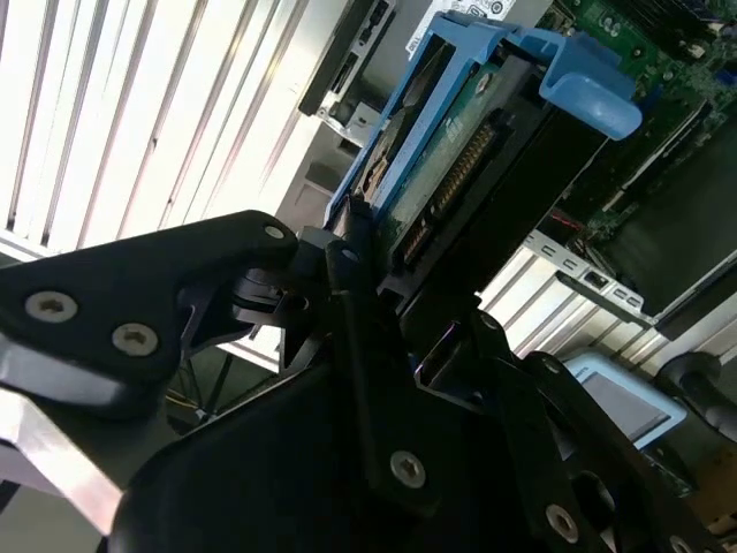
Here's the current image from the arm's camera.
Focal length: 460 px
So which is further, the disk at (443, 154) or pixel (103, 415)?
The farther one is the disk at (443, 154).
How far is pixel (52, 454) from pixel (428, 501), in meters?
approx 0.053 meters
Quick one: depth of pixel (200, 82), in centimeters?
Roughly 45.5 centimeters from the viewpoint.
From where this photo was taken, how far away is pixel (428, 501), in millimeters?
Roughly 62 millimeters from the viewpoint.
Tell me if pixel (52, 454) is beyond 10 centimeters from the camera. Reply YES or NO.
NO
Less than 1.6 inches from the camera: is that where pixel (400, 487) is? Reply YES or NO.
NO
